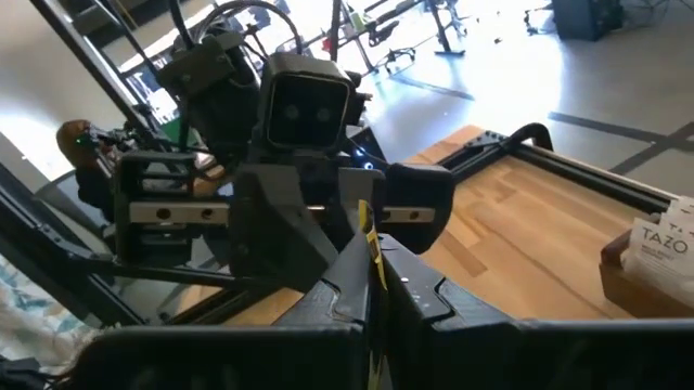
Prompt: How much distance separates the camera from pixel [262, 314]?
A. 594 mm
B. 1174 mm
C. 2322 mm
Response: A

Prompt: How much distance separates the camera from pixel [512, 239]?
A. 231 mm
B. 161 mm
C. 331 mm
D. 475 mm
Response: D

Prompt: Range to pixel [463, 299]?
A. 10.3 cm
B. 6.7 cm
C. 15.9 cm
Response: B

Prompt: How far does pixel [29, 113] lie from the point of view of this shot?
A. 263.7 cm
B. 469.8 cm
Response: A

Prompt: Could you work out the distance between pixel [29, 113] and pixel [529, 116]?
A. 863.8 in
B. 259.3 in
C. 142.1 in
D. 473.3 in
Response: C

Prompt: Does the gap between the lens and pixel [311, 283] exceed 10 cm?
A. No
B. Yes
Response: B

